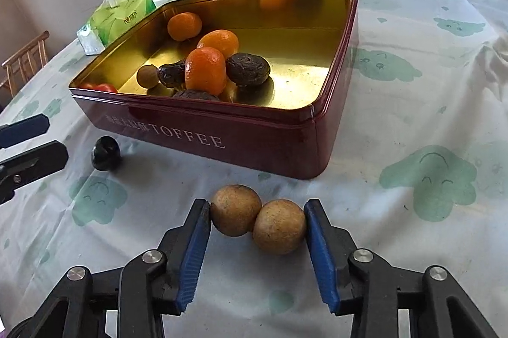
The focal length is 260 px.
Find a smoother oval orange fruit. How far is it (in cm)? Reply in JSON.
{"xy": [185, 25], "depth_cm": 27.9}
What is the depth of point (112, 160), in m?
0.180
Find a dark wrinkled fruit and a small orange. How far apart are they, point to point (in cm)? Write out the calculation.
Dark wrinkled fruit: pixel (245, 69), depth: about 19.4 cm
Small orange: pixel (204, 65), depth: about 18.5 cm
Difference across the image: about 2.9 cm
Depth difference = 19.4 - 18.5 = 0.9 cm
Straight-line distance = sqrt(difference across the image^2 + depth difference^2) = sqrt(2.9^2 + 0.9^2) = 3.0 cm
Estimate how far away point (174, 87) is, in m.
0.222
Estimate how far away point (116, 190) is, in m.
0.171
